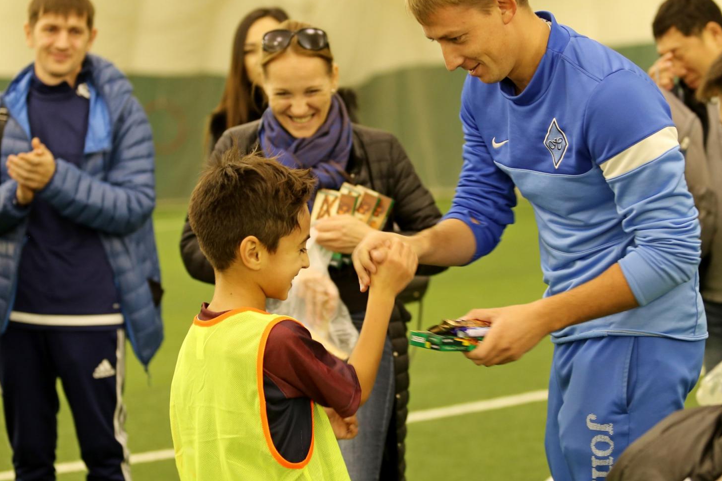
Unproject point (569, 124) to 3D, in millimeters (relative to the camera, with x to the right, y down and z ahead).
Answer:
(538, -300, 2921)

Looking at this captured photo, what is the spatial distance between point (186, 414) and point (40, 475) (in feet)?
6.49

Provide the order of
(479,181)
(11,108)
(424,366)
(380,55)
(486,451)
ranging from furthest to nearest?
(380,55) → (424,366) → (486,451) → (11,108) → (479,181)

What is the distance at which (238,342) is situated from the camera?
109 inches

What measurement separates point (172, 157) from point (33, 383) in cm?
1382

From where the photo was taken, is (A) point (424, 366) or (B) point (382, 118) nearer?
(A) point (424, 366)

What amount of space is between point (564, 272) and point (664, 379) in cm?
40

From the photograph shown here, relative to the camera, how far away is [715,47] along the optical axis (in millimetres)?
5398

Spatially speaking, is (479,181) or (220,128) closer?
(479,181)

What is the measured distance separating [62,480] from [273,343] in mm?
3858

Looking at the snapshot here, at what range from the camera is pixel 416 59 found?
1876cm

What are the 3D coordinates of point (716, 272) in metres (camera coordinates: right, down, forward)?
(1.62, 0.14, 5.15)

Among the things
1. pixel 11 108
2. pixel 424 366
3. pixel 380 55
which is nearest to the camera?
pixel 11 108

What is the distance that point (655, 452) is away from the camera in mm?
2085

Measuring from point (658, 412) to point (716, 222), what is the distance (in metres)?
2.38

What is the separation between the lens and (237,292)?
9.46ft

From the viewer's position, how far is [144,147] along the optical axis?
16.0 ft

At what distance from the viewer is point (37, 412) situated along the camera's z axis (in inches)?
181

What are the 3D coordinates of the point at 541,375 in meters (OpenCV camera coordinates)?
(1.30, 0.97, 8.15)

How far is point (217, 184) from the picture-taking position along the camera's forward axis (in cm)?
289

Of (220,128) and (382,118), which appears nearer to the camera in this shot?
(220,128)

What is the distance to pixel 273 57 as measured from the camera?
4008mm

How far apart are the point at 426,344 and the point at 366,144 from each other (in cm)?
153
